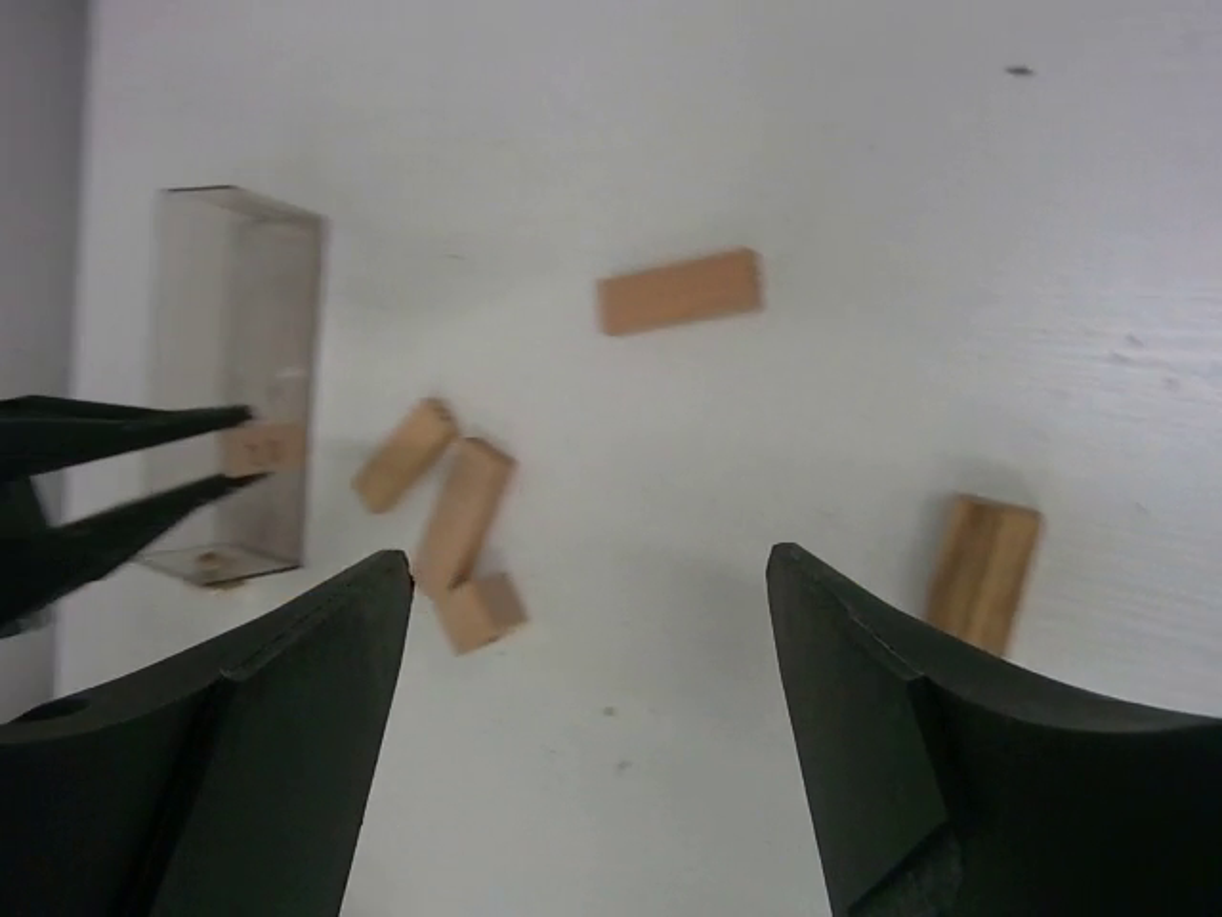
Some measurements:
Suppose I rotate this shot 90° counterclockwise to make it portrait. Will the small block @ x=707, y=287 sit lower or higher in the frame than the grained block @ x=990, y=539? Lower.
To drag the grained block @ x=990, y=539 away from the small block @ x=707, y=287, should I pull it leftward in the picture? No.
